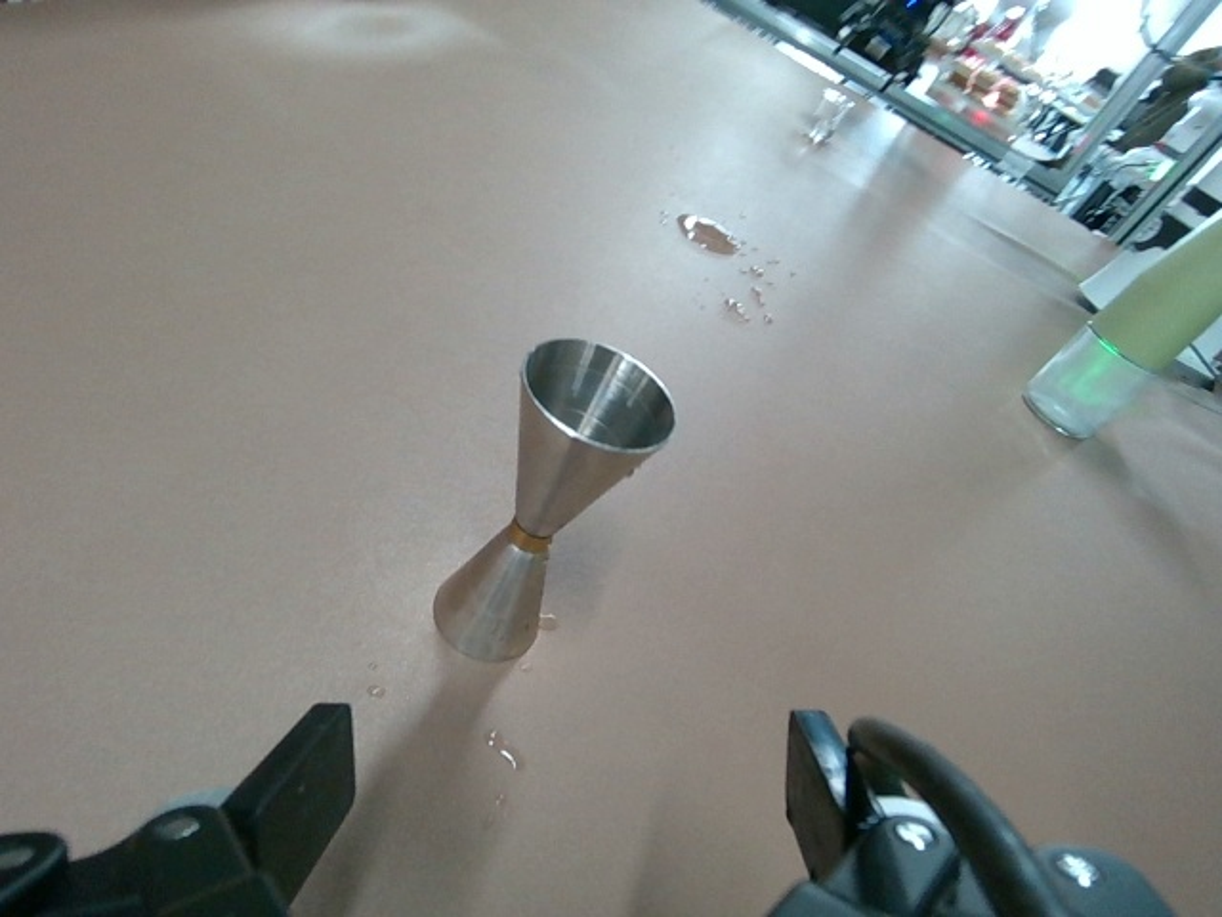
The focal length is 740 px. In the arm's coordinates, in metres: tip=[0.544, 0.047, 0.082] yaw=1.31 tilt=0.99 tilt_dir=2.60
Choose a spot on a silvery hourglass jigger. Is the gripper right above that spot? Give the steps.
Silvery hourglass jigger: pixel (554, 499)
Where the gripper would land: (470, 884)
Error right in the picture ≈ -0.007 m, after correcting for the viewing angle (in raw pixels, the point is right of the landing spot)
Error up in the picture ≈ 0.078 m
Picture right, in the arm's axes = (cos(yaw), sin(yaw)) = (cos(1.31), sin(1.31)) = (0.258, 0.966)
Picture up, in the arm's axes = (-sin(yaw), cos(yaw)) = (-0.966, 0.258)
Move = error right × picture right + error up × picture up = -0.007 × (0.258, 0.966) + 0.078 × (-0.966, 0.258) = (-0.077, 0.013) m
Target = tip + move = (0.544, 0.047) + (-0.077, 0.013) = (0.467, 0.060) m
Distance to move = √((-0.077)² + 0.013²) = 0.078 m
Lined up (within 0.02 m)? 0.078 ≥ 0.02, so no
